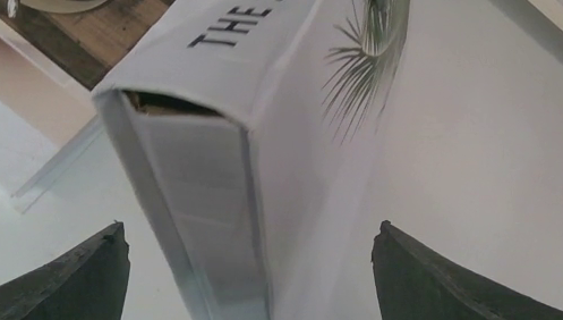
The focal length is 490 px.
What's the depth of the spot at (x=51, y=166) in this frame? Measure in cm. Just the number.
24.2

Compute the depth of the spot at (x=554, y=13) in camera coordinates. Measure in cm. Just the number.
40.9

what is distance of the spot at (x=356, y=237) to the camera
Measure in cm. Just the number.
33.1

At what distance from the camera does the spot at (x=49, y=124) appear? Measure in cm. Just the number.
23.7

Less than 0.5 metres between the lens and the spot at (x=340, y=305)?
yes

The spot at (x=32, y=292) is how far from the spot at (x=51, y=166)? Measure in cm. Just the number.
17.0

